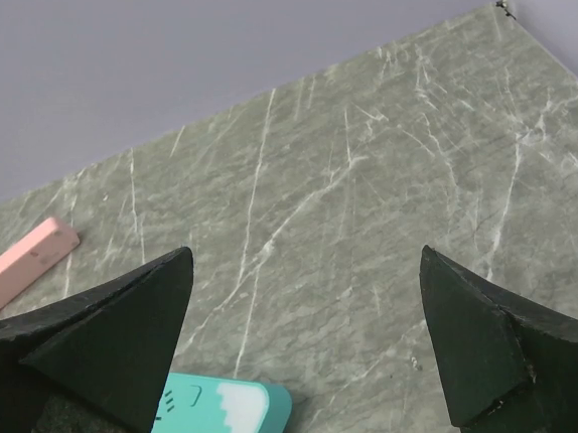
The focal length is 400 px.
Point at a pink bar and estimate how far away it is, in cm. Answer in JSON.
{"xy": [24, 262], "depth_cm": 48.4}
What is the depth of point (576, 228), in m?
0.330
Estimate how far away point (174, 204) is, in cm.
50.6
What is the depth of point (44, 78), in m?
0.517
